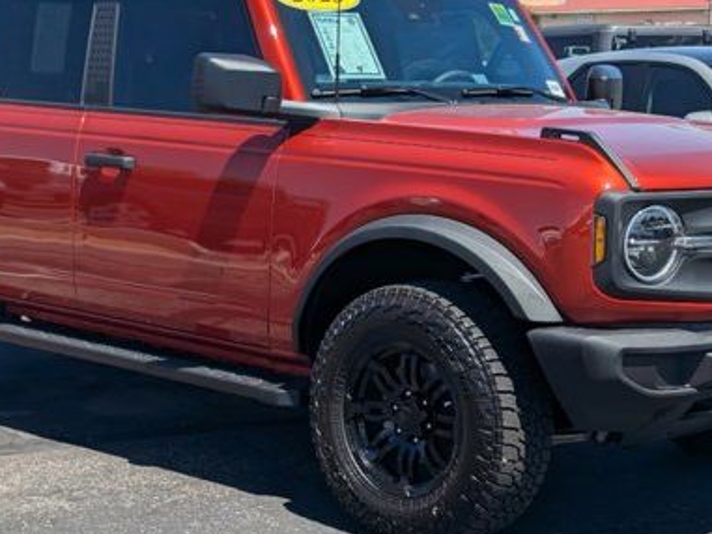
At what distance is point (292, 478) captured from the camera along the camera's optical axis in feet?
17.4

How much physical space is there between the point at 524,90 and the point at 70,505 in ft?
7.72

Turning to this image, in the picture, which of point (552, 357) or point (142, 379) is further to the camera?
point (142, 379)

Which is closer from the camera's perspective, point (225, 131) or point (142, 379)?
point (225, 131)

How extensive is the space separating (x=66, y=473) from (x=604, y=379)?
2.25 metres

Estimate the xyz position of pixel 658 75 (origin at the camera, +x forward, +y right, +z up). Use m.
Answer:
(9.07, 1.93, 1.22)

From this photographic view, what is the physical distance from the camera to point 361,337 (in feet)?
14.8

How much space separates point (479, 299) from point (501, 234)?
250 mm

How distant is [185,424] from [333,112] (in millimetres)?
1888

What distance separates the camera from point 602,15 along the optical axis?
30263mm

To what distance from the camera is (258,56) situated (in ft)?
16.7

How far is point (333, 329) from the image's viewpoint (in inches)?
182

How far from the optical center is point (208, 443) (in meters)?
5.80

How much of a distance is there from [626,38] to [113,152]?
14.7 metres

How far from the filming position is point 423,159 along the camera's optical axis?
4.48m

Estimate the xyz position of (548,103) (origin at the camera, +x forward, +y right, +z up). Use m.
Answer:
(5.56, 0.75, 0.64)

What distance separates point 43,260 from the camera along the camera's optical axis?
5719 millimetres

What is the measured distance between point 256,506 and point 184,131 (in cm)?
139

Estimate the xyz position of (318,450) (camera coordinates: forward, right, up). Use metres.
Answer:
(4.68, -0.12, -0.61)

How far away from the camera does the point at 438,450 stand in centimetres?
449

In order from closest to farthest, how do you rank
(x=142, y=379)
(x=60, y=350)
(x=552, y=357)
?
1. (x=552, y=357)
2. (x=60, y=350)
3. (x=142, y=379)

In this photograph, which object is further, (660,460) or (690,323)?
(660,460)

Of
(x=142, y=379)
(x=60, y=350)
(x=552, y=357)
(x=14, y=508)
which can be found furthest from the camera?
(x=142, y=379)
